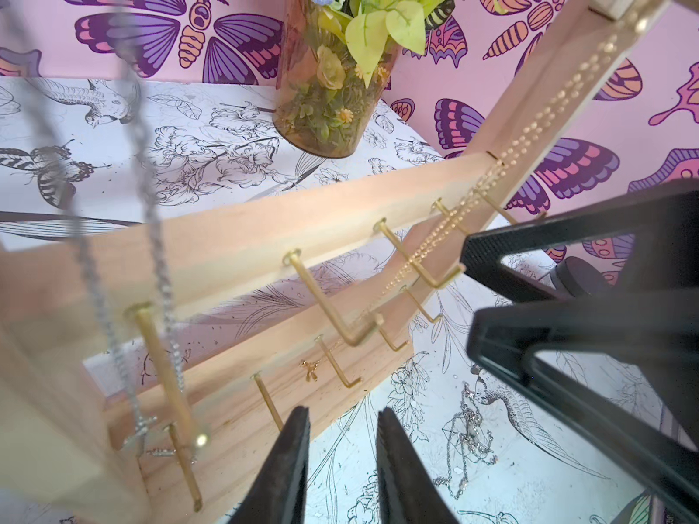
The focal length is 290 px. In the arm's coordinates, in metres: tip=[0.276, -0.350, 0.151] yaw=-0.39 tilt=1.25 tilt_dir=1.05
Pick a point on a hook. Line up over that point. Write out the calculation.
Hook: pixel (293, 253)
Spot straight below the gripper: (270, 490)
Offset right in the picture ≈ -0.027 m (measured parallel to the ground, though from here the point appears right of the landing spot)
Offset up in the picture ≈ 0.040 m
Picture right, in the arm's axes = (cos(yaw), sin(yaw)) = (cos(-0.39), sin(-0.39)) = (0.925, -0.380)
Picture up, in the arm's axes = (-sin(yaw), cos(yaw)) = (0.380, 0.925)
Move = offset right × picture right + offset up × picture up = -0.027 × (0.925, -0.380) + 0.040 × (0.380, 0.925) = (-0.010, 0.047) m
Target = tip + move = (0.276, -0.350) + (-0.010, 0.047) = (0.266, -0.303) m
Distance to move = √((-0.010)² + 0.047²) = 0.048 m
Lined up before the move (within 0.02 m)? 0.048 ≥ 0.02, so no
